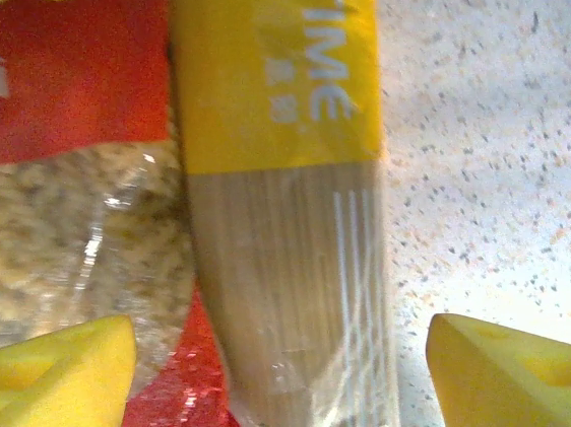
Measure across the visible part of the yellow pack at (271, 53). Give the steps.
Real span ≈ 7.2 cm
Opposite edges: (176, 58), (376, 48)
Apparent span = √((376 − 176)² + (58 − 48)²) = 200 px
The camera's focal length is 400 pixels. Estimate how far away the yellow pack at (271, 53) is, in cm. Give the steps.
Depth = focal length × real span ÷ apparent span = 400 × 7.2 ÷ 200 = 14.4 cm
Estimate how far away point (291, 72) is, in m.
0.134
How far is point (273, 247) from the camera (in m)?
0.140
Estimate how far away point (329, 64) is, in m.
0.135
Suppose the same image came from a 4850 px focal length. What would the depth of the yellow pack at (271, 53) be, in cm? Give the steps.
Depth = focal length × real span ÷ apparent span = 4850 × 7.2 ÷ 200 = 174.6 cm
